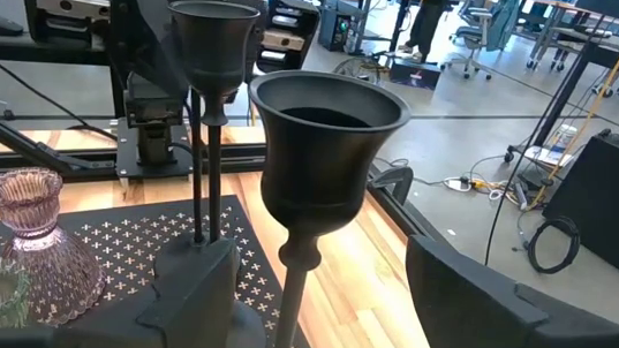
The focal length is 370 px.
**Find the depth of pixel (x=377, y=100). (in meters) Round it.**
0.1m.

**Tell me the distance between the camera and pixel (x=590, y=297).
[a] 3.3m
[b] 1.8m**
[b] 1.8m

**For this image, is the camera closer to pixel (x=485, y=203) or not, when compared with pixel (x=168, y=279)?
[a] No
[b] Yes**
[a] No

**From where this photo was taken, how far away is pixel (x=608, y=32)?
[a] 2.5m
[b] 1.6m**
[a] 2.5m

**In this image, is pixel (x=614, y=285) over 1.1m away from the camera?
[a] No
[b] Yes**
[b] Yes

**What's the 3D distance pixel (x=485, y=203) to pixel (x=614, y=285)?
[a] 0.7m
[b] 0.5m**
[a] 0.7m

**How far is it from pixel (x=168, y=279) over to pixel (x=590, y=297)?
[a] 2.3m
[b] 3.9m**
[a] 2.3m

